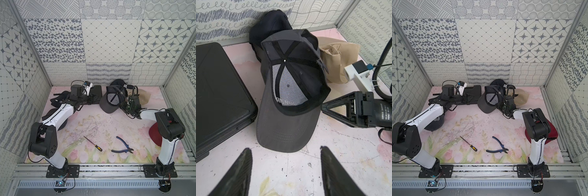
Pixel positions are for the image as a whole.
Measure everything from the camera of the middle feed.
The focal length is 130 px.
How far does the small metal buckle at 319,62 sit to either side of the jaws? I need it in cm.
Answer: Approximately 7.8 cm right.
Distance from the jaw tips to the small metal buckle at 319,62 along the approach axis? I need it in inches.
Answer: About 9.0 in.
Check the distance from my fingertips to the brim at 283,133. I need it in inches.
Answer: 8.0 in away.
